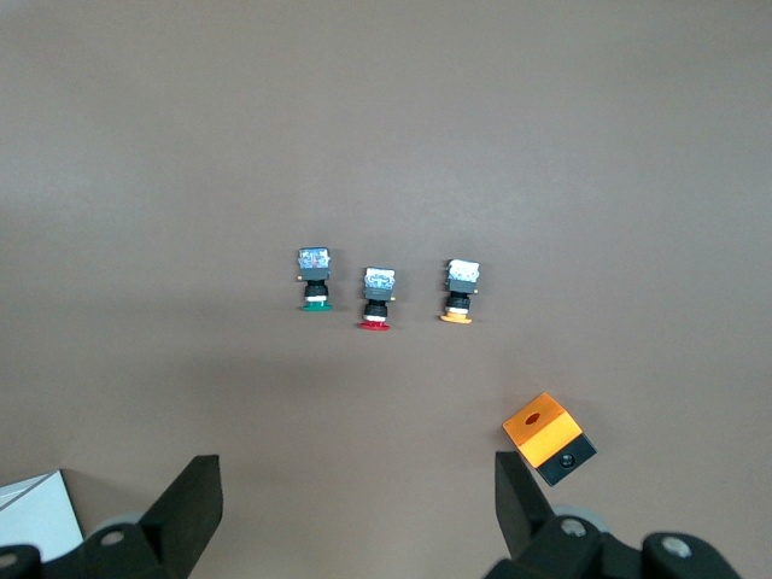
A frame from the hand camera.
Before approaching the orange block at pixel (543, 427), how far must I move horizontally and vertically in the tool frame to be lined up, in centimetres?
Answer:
19.5 to the right, then 14.3 down
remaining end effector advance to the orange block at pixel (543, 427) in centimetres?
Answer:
36.5
